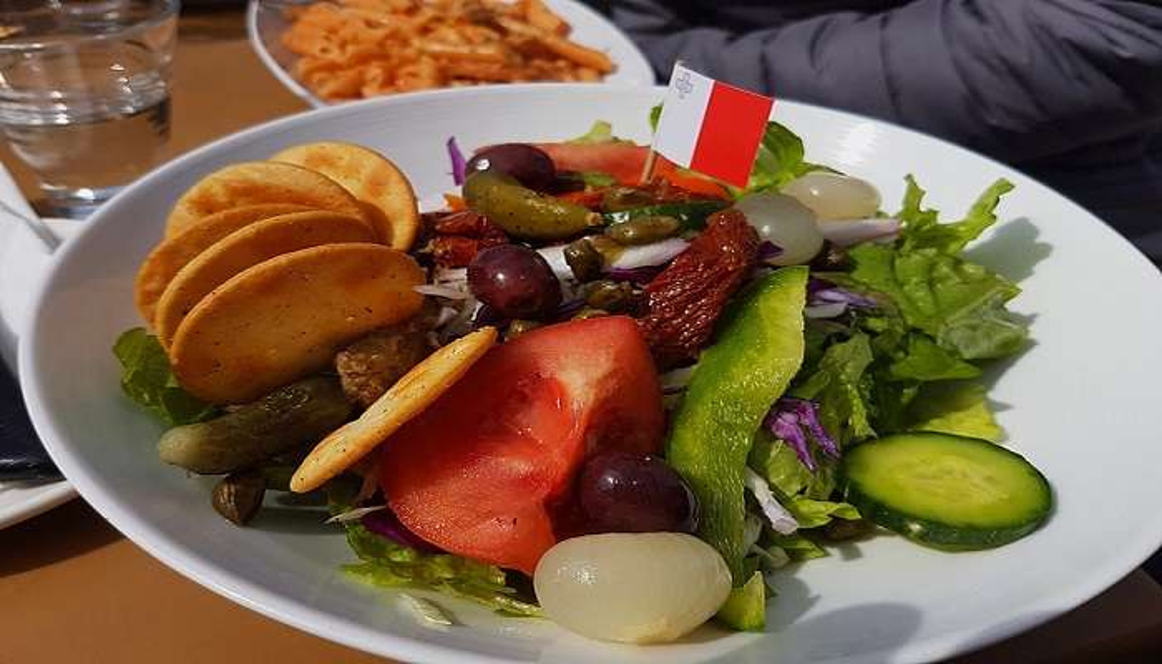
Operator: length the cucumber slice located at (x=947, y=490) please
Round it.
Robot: 5 cm.
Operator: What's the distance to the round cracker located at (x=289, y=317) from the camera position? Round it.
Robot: 34 cm.
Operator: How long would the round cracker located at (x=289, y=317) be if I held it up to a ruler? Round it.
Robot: 6 cm.
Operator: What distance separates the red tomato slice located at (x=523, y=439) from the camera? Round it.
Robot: 33 cm.
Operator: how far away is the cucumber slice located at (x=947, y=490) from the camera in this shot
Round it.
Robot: 34 cm.
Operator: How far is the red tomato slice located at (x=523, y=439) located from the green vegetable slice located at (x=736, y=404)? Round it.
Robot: 5 cm.
